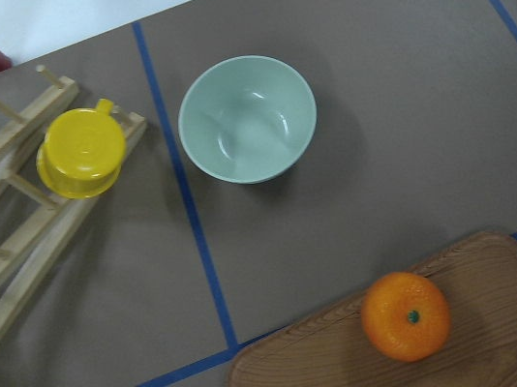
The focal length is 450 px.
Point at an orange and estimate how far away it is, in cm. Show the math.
Pixel: (405, 310)
Endpoints: (367, 335), (443, 297)
Size in pixels = √((443 − 367)² + (335 − 297)²) = 85 px
Actual size ≈ 6.9 cm
Distance = focal length × actual size ÷ size in pixels = 450 × 6.9 ÷ 85 = 36.5 cm
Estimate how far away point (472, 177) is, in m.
0.45
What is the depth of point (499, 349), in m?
0.39
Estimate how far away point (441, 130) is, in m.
0.47
